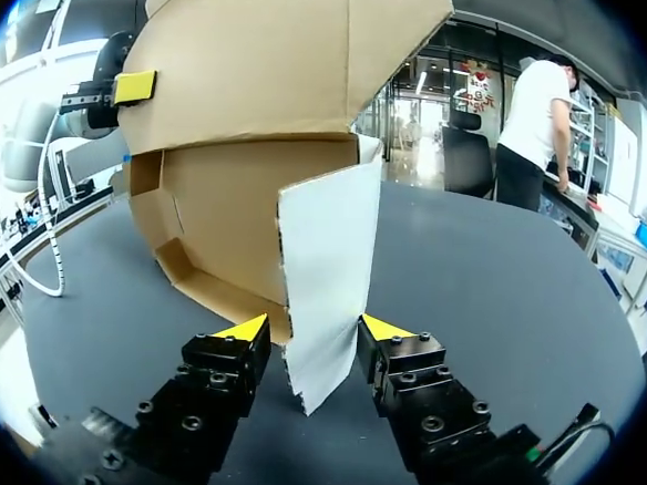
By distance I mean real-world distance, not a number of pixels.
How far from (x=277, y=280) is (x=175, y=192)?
5.23 inches

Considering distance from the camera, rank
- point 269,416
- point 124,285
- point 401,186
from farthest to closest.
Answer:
point 401,186, point 124,285, point 269,416

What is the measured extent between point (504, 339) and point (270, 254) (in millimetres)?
212

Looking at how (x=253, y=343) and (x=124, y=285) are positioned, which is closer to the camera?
(x=253, y=343)

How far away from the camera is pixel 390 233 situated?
1.027ft

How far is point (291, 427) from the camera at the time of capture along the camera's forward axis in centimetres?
10.4

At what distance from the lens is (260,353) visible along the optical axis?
9.0 cm

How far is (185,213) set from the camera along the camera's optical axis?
19.8 cm

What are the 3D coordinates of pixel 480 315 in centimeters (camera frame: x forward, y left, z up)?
(17.2, -14.5, -6.7)

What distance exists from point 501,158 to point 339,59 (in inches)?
53.00

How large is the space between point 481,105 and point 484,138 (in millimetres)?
1316

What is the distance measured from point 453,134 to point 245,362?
187.5 centimetres

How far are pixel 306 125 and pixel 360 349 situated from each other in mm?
101

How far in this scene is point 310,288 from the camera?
7.4cm

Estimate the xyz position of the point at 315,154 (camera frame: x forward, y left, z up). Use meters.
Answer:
(0.117, 0.004, 0.046)

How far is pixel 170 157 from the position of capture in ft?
0.565

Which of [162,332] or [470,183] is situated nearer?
[162,332]

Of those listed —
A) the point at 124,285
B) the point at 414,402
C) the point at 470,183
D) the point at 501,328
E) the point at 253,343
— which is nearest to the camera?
the point at 414,402

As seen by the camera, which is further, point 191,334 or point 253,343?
point 191,334

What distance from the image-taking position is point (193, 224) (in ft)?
0.657

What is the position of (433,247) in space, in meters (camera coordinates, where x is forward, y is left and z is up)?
(0.277, -0.142, -0.007)

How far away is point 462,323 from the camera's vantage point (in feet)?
0.547

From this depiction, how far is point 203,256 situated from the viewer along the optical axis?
0.717ft
